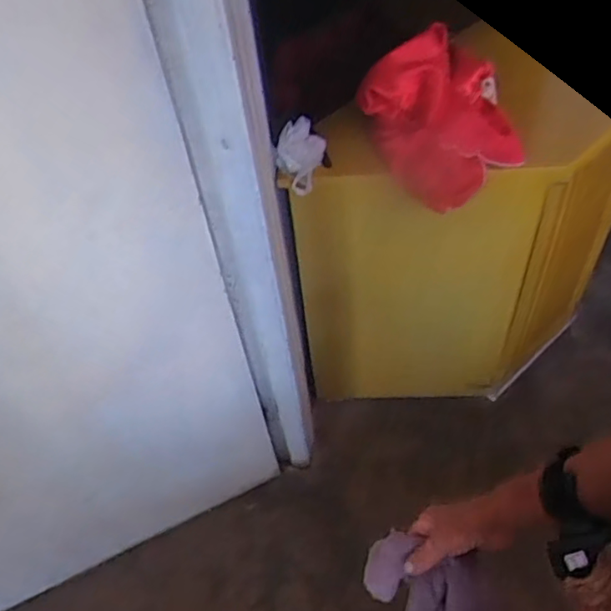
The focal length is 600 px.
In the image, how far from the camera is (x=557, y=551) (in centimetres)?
54.3

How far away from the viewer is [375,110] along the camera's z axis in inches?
42.20

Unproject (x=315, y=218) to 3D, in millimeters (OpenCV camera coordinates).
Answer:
(19, -161, 1102)

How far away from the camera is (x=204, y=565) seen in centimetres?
132.3

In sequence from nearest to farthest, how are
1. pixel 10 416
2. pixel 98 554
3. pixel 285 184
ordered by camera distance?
pixel 10 416 → pixel 285 184 → pixel 98 554

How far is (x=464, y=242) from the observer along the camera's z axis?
1.17m

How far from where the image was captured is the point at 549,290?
4.426ft

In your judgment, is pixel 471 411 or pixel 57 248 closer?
pixel 57 248

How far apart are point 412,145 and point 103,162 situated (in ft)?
1.74

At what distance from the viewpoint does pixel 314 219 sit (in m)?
1.10

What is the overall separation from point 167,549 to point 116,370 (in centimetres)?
58.2

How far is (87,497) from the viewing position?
3.860 feet

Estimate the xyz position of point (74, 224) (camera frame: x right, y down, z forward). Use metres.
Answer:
(-0.290, -0.101, 0.752)

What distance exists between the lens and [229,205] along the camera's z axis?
856 millimetres

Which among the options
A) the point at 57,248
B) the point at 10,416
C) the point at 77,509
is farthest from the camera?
the point at 77,509

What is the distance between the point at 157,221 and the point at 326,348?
67.4cm

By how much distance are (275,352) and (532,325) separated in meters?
0.68

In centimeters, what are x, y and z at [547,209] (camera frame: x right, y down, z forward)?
(44.2, -17.4, 109.0)

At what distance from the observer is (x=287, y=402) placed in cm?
127.1

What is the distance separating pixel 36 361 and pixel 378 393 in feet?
2.90

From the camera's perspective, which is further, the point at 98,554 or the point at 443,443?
the point at 443,443

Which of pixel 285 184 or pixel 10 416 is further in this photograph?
pixel 285 184

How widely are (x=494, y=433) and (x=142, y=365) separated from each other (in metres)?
1.03
